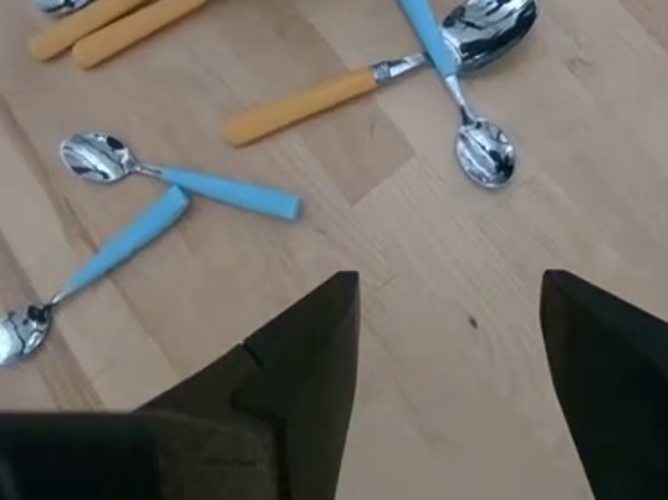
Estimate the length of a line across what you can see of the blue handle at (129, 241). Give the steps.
Real size ~ 9.5 cm
Edges: (66, 294), (184, 195)
Size in pixels = sqrt((184 - 66)**2 + (294 - 195)**2) = 154 px
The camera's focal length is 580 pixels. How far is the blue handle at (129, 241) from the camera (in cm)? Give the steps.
Depth = focal length * real size / size in pixels = 580 * 9.5 / 154 = 35.8 cm
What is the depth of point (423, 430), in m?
0.30
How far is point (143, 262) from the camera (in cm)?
34.4
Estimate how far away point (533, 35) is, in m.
0.33
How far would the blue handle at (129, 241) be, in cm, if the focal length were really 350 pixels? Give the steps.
Depth = focal length * real size / size in pixels = 350 * 9.5 / 154 = 21.6 cm
